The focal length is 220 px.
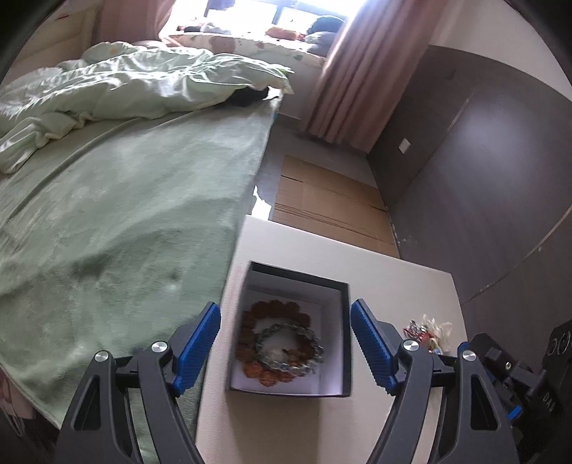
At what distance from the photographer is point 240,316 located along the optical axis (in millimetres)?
193

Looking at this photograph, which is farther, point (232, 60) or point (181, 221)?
point (232, 60)

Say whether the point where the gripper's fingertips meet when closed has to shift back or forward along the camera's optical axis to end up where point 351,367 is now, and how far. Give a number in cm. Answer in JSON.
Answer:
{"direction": "forward", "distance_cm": 3.7}

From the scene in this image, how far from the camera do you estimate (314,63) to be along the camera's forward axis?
1.142 m

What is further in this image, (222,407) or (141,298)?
(141,298)

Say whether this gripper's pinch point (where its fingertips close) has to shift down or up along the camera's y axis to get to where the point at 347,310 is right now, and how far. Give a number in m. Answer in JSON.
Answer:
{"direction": "down", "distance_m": 0.031}

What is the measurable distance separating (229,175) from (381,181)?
131.9 cm

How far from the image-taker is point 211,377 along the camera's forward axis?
176 millimetres

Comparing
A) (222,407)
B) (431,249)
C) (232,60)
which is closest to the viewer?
(222,407)

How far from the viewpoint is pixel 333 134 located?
57.07 inches

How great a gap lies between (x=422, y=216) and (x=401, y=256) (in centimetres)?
24.3

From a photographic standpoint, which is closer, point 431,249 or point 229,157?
point 229,157

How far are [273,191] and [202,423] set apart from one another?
3.337ft

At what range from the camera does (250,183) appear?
1.264 ft

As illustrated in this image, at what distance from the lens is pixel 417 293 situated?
32.5cm

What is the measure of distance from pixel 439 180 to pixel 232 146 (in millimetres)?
962

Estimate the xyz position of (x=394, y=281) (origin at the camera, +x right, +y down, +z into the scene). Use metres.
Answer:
(0.178, 0.061, 0.326)

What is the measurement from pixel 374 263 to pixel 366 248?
728 millimetres

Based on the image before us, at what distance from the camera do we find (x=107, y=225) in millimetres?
223

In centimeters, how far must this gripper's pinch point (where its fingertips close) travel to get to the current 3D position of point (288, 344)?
10.9

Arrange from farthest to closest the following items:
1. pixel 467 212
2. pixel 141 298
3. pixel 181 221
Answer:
1. pixel 467 212
2. pixel 181 221
3. pixel 141 298

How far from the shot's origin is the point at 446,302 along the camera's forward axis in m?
0.333

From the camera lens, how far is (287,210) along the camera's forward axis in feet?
3.323

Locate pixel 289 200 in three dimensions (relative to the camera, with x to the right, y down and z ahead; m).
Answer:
(0.015, -0.210, 1.055)

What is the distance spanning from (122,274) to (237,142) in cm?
35.5

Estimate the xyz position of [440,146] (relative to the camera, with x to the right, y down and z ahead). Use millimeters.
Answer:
(792, -498, 835)

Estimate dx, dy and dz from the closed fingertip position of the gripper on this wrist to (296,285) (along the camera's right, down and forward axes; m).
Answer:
(0.011, 0.008, 0.093)
